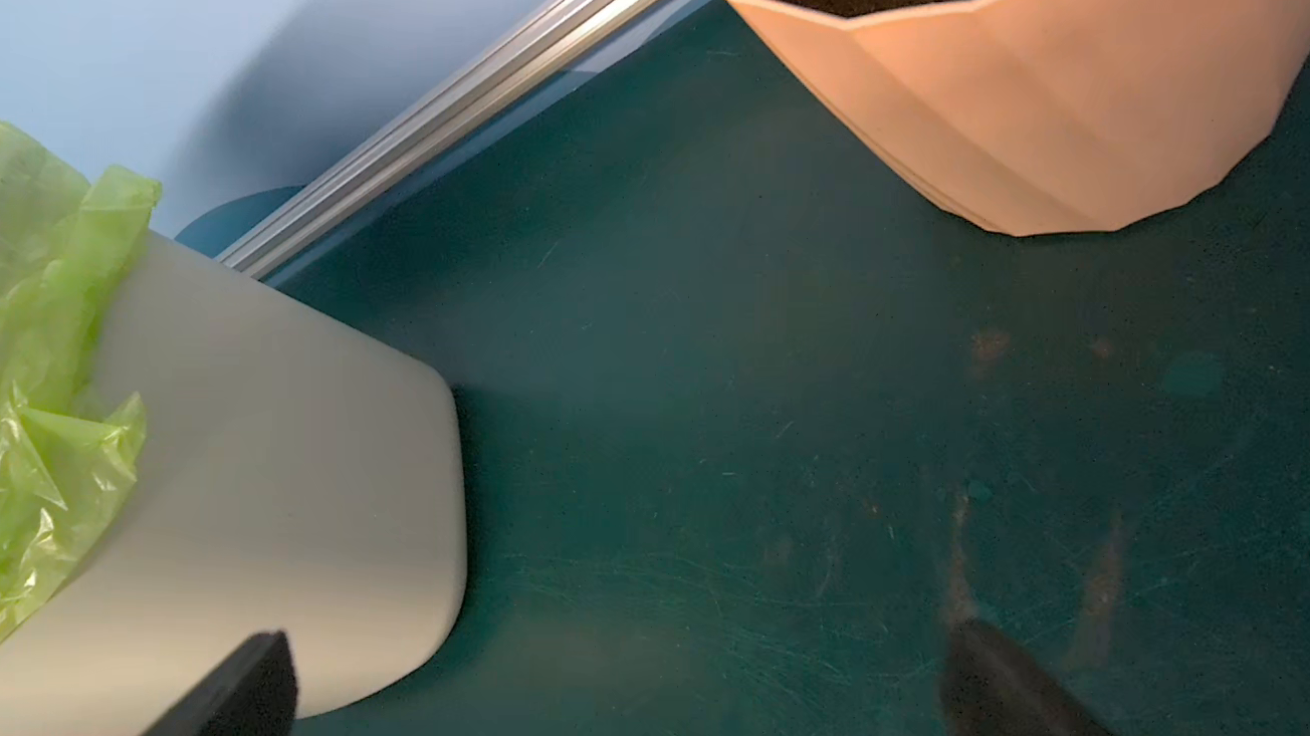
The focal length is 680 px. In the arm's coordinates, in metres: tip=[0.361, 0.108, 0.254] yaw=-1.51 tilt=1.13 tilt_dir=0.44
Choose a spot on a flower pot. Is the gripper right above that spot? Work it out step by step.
Flower pot: pixel (1072, 97)
Spot straight below the gripper: (975, 679)
Gap right in the picture ≈ 0.087 m
Gap up in the picture ≈ 0.130 m
Picture right, in the arm's axes = (cos(yaw), sin(yaw)) = (cos(-1.51), sin(-1.51)) = (0.061, -0.998)
Picture up, in the arm's axes = (-sin(yaw), cos(yaw)) = (0.998, 0.061)
Move = gap right × picture right + gap up × picture up = 0.087 × (0.061, -0.998) + 0.130 × (0.998, 0.061) = (0.135, -0.079) m
Goal = tip + move = (0.361, 0.108) + (0.135, -0.079) = (0.496, 0.029) m
Distance to move = √(0.135² + (-0.079)²) = 0.156 m
Lined up (within 0.02 m)? 0.156 ≥ 0.02, so no
